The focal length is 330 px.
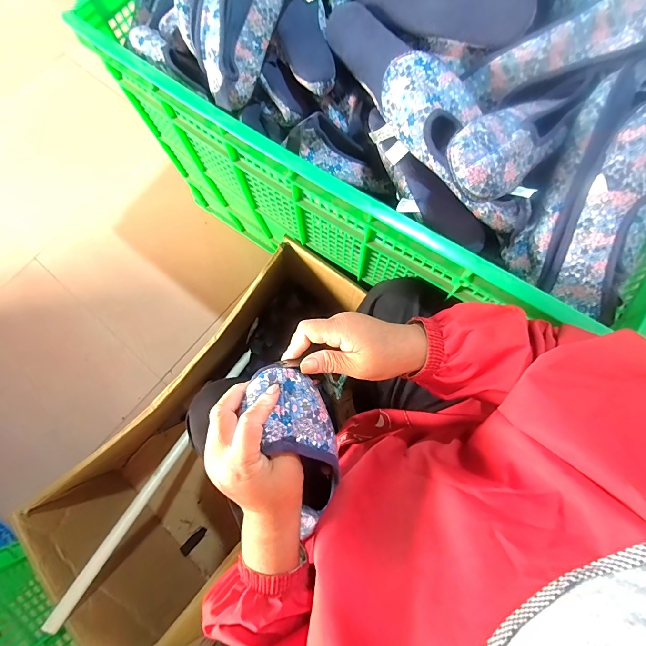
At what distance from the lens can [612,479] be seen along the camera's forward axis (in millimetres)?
213

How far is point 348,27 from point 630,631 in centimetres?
68.0

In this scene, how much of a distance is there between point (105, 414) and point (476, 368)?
1.128m

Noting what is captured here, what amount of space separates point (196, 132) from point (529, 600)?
2.423ft

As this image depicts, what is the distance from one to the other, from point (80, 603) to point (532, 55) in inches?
43.52

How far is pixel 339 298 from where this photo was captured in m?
0.763

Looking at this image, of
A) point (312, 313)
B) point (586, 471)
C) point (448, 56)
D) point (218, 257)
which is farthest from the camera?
point (218, 257)

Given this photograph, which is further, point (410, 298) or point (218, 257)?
point (218, 257)

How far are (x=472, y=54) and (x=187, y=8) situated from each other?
0.433m

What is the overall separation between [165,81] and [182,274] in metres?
0.565

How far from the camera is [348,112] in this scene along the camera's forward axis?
558 mm

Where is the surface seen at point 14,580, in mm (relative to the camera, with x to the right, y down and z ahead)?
(-554, 463, 600)

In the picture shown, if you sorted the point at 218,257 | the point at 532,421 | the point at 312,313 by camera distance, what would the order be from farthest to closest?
1. the point at 218,257
2. the point at 312,313
3. the point at 532,421

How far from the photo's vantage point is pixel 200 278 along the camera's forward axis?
3.386ft

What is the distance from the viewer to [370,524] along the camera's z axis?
1.031 ft

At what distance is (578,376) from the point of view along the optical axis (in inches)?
11.16

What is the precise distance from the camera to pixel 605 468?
0.218m

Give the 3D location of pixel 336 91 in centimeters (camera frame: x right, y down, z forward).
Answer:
(2.2, -37.6, 54.2)

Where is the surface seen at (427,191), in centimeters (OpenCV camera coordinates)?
(14.5, -18.3, 46.5)

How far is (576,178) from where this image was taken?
16.06 inches

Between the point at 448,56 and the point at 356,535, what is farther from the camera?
the point at 448,56

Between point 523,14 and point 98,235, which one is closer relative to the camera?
point 523,14

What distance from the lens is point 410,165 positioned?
0.478 m
